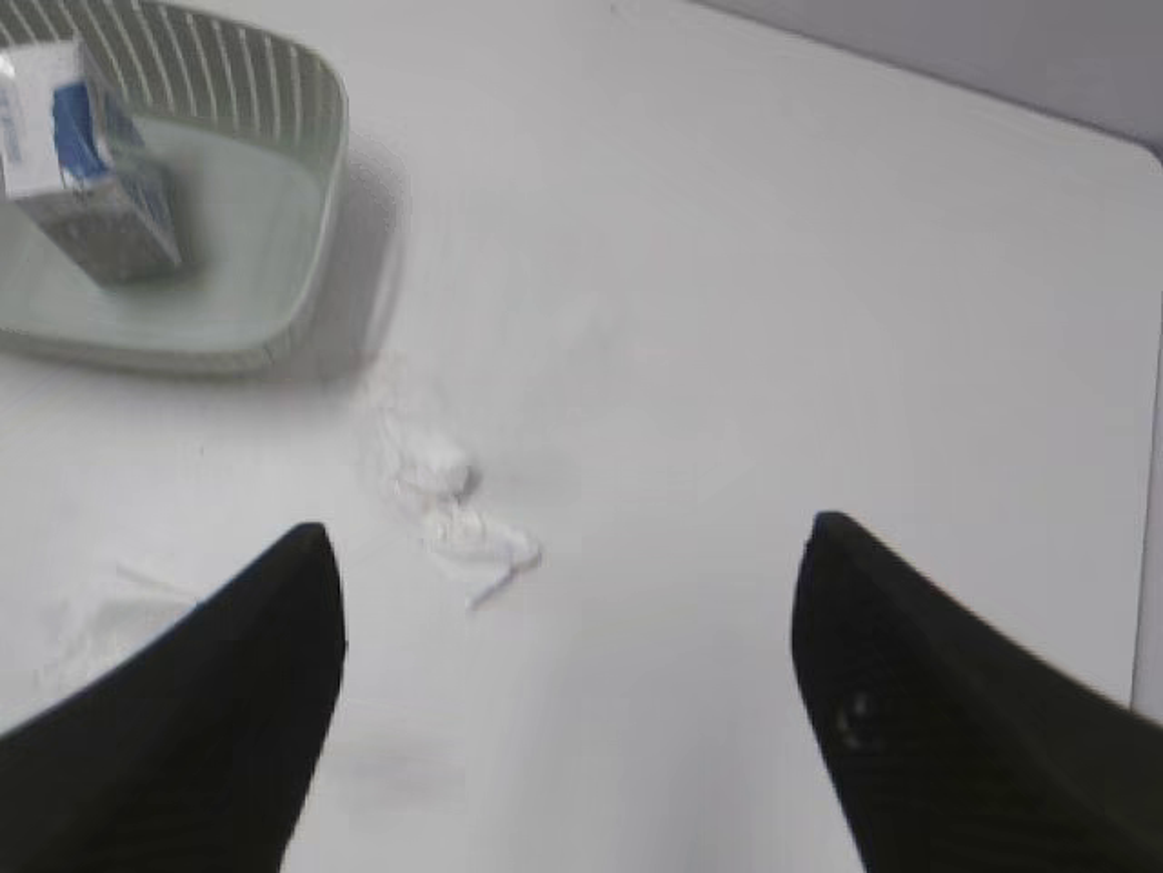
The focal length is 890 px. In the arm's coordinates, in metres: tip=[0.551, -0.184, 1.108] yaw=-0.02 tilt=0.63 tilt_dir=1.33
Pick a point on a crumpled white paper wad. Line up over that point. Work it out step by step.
Crumpled white paper wad: at (446, 501)
Going straight down, the gripper lands at: (464, 575)
Gap right in the image ≈ -0.009 m
Gap up in the image ≈ 0.036 m
Image right, in the arm's axes = (cos(yaw), sin(yaw)) = (cos(-0.02), sin(-0.02)) = (1.000, -0.020)
Image up, in the arm's axes = (-sin(yaw), cos(yaw)) = (0.020, 1.000)
Move = gap right × image right + gap up × image up = -0.009 × (1.000, -0.020) + 0.036 × (0.020, 1.000) = (-0.008, 0.036) m
Goal = tip + move = (0.551, -0.184) + (-0.008, 0.036) = (0.543, -0.148) m
Length of the move = √((-0.008)² + 0.036²) = 0.037 m
Lined up before the move (within 0.02 m)? 0.037 ≥ 0.02, so no
